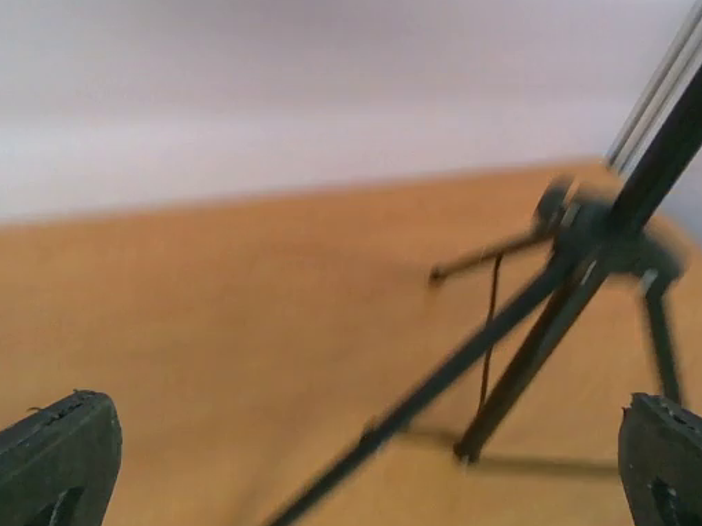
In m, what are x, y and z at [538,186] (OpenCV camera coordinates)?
(0.273, -0.111, 0.768)

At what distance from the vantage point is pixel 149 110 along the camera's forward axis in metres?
0.518

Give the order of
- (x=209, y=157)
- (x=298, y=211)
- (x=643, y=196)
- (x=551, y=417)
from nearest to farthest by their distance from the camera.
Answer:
(x=643, y=196)
(x=551, y=417)
(x=209, y=157)
(x=298, y=211)

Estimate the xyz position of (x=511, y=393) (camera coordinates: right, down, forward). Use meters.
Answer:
(0.108, 0.087, 0.365)

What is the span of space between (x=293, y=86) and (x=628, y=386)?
18.09 inches

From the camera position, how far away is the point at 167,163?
22.35 inches

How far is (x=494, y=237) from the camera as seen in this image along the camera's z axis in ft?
2.190

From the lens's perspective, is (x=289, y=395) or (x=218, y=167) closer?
(x=289, y=395)

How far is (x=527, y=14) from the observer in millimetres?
604

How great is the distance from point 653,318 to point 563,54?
0.509 metres

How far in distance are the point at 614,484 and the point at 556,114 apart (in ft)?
1.642

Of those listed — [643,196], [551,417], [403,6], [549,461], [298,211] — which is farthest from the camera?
[298,211]

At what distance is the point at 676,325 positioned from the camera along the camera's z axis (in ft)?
2.013

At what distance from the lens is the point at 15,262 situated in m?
0.516

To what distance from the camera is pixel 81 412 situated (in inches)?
3.42

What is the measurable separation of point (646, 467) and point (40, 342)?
490mm

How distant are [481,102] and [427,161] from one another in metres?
0.103

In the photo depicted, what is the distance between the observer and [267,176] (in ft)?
2.073

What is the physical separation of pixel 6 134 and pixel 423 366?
43.7cm

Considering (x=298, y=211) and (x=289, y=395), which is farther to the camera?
(x=298, y=211)

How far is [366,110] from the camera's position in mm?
617

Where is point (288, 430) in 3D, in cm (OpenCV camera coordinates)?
(-5.1, 13.6, 44.7)

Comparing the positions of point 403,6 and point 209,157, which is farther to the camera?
point 209,157
